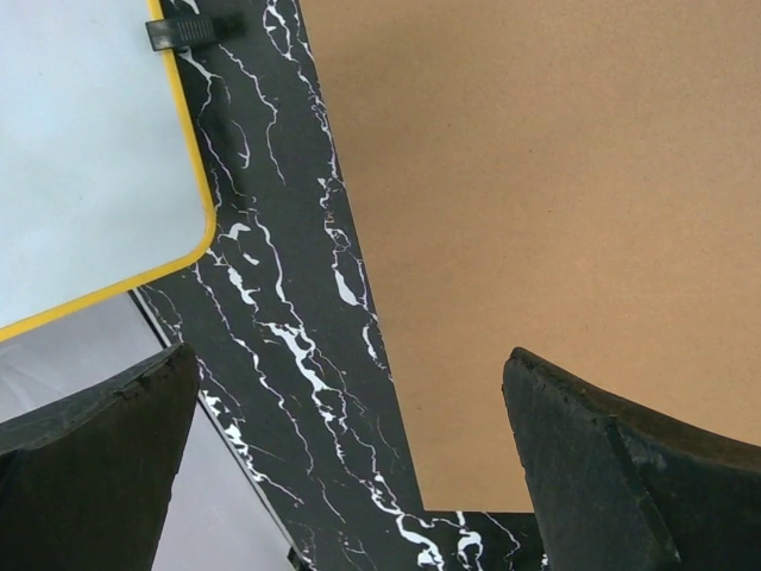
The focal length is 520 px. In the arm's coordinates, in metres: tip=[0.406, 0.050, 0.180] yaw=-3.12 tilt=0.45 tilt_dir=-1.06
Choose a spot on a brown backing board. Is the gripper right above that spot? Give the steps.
Brown backing board: at (605, 151)
Where the gripper would land: (415, 193)
Error right in the image ≈ 0.094 m
Error up in the image ≈ 0.028 m
Image right, in the arm's axes = (cos(yaw), sin(yaw)) = (cos(-3.12), sin(-3.12)) = (-1.000, -0.022)
Image up, in the arm's axes = (-sin(yaw), cos(yaw)) = (0.022, -1.000)
Move = error right × image right + error up × image up = 0.094 × (-1.000, -0.022) + 0.028 × (0.022, -1.000) = (-0.093, -0.030) m
Target = tip + move = (0.406, 0.050) + (-0.093, -0.030) = (0.313, 0.020) m
Distance to move = √((-0.093)² + (-0.030)²) = 0.098 m
Lined up (within 0.02 m)? 0.098 ≥ 0.02, so no
